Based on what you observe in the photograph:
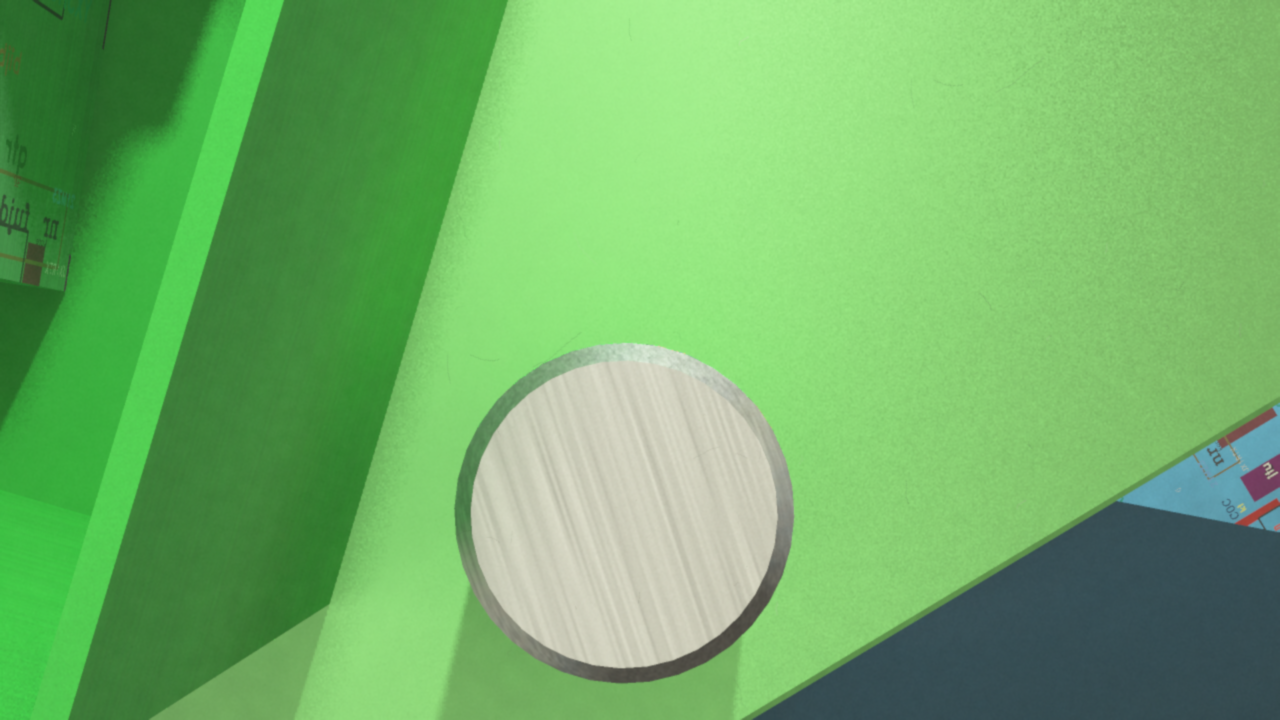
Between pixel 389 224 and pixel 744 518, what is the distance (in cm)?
10.9

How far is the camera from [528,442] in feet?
1.153

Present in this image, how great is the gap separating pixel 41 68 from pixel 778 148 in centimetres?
19.9

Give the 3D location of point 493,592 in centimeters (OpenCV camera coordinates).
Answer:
(-3.1, 5.0, 35.0)

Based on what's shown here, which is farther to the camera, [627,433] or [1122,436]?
[1122,436]

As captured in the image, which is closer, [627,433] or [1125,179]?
[627,433]

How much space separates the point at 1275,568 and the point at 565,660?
669 millimetres

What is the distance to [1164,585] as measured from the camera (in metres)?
0.997

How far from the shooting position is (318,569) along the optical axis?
1.390 ft

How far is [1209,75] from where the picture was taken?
46.5cm

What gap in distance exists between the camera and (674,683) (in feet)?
1.507

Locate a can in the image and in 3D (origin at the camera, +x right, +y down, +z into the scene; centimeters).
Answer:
(624, 513), at (-0.3, 3.3, 35.1)

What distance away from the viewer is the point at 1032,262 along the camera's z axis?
46.3 cm

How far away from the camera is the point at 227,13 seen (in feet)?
1.515

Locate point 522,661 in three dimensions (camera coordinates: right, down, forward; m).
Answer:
(-0.033, 0.085, 0.459)

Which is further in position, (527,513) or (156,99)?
(156,99)

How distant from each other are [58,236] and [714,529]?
21.2cm

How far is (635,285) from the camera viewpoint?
0.463 meters
